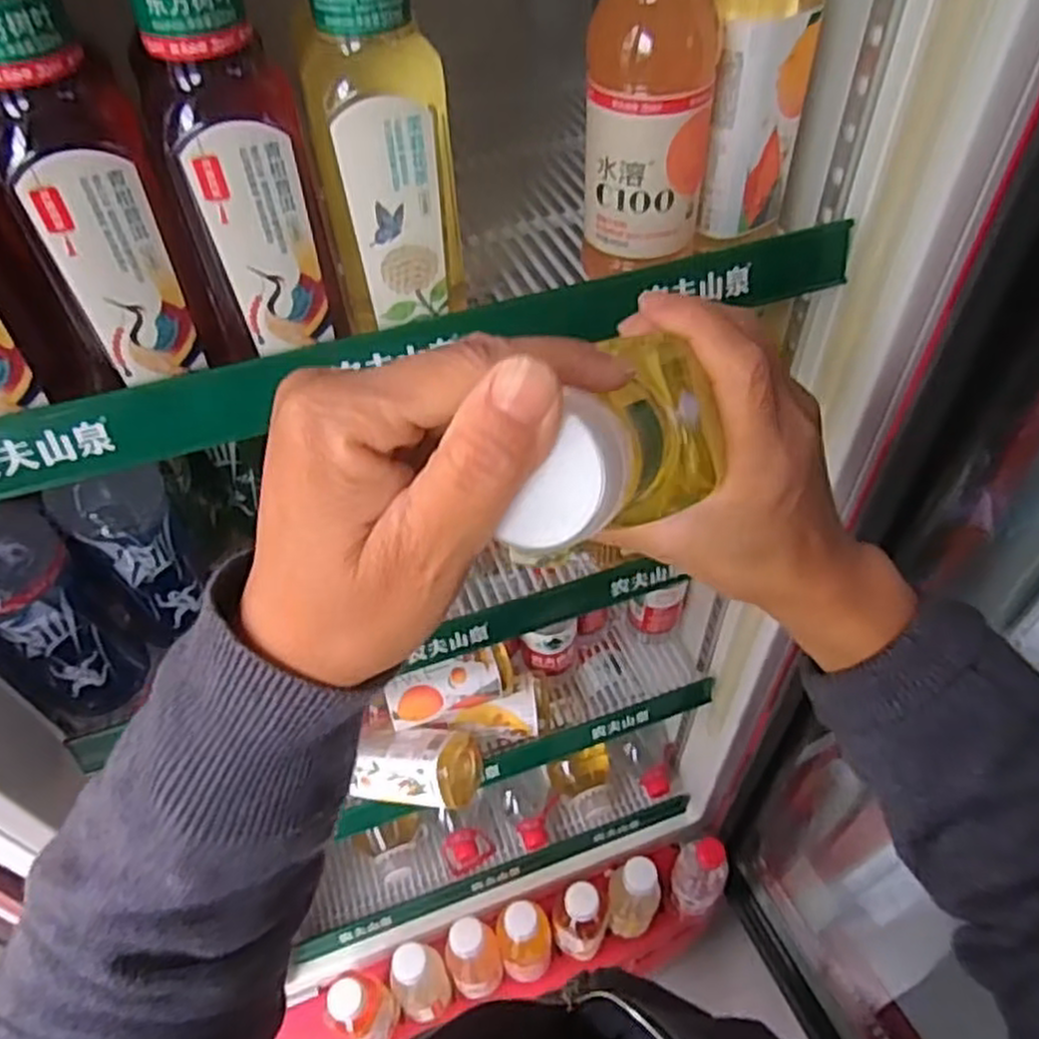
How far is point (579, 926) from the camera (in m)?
0.901
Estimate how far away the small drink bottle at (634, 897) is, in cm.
94.7
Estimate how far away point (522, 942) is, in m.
0.907
